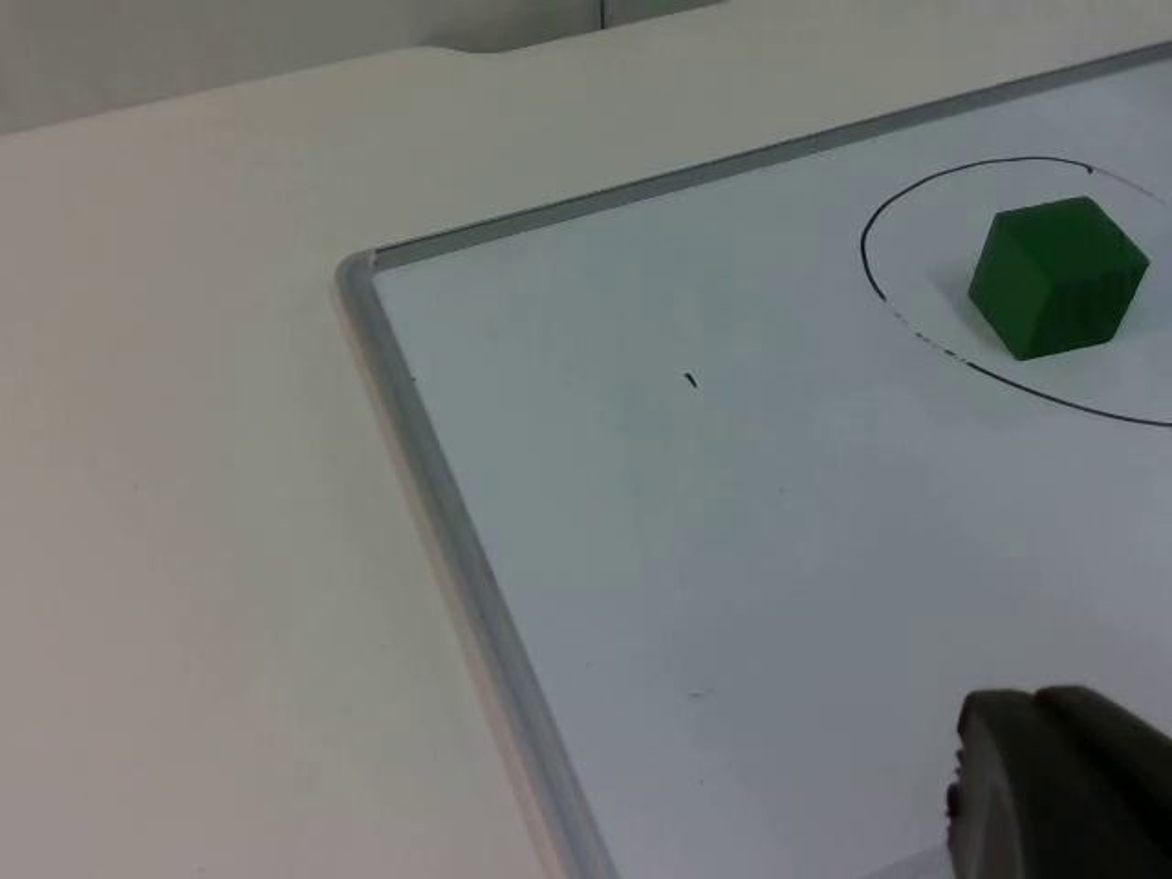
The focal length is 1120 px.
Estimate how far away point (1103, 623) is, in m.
0.435
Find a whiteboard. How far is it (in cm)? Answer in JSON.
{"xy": [733, 552], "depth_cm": 46.0}
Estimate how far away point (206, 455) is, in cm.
50.2
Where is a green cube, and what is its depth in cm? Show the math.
Location: (1057, 275)
Endpoints: (1042, 203), (1074, 348)
Size in the image = √((1074 - 1042)² + (348 - 203)²) = 148 px
Actual size ≈ 6.8 cm
Depth = focal length × actual size / size in the image = 1120 × 6.8 / 148 = 51.5 cm
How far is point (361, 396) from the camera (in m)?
0.525
